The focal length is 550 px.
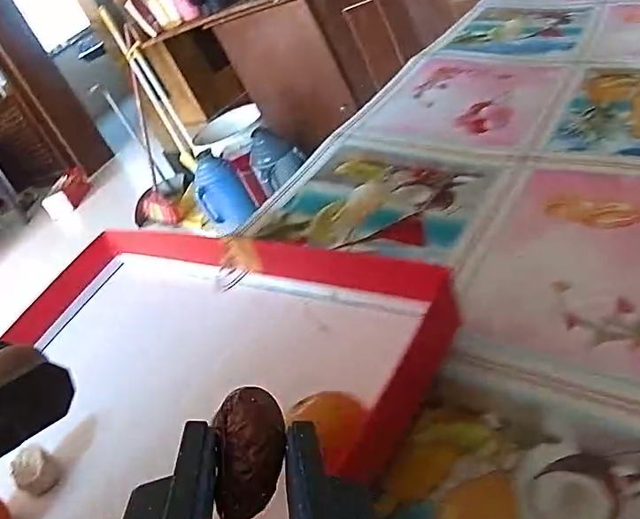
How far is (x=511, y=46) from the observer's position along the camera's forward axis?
424mm

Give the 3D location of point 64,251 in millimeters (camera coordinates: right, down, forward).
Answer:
(-1278, -53, 2533)

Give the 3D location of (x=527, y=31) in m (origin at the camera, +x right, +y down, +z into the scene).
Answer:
(0.193, -0.208, 0.443)

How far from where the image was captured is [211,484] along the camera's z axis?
0.09 m

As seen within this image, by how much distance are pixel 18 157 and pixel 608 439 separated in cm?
426.5

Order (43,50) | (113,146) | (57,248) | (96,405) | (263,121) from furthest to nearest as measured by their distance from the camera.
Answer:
(113,146)
(43,50)
(57,248)
(263,121)
(96,405)

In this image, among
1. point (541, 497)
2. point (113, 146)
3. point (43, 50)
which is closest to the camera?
point (541, 497)

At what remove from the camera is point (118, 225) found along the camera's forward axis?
2.48 m

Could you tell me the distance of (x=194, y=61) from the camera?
193.2 cm

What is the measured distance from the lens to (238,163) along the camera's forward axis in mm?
1710

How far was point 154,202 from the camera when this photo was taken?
7.263 feet

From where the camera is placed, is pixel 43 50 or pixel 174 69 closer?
pixel 174 69

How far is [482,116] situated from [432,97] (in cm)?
5.3

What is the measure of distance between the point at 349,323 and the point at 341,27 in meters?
1.29

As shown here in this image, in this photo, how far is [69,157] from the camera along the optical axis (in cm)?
328.4

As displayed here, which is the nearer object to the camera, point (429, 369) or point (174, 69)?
point (429, 369)

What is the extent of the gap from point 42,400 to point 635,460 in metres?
0.17

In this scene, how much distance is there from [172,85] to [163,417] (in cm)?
194.2

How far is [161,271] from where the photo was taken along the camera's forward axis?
1.071ft

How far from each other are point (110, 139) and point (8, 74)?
0.89 metres

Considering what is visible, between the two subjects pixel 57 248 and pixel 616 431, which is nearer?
pixel 616 431

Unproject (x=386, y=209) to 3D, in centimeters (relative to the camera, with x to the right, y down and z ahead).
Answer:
(3.8, -2.8, 30.7)

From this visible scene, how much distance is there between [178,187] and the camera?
219.1 centimetres
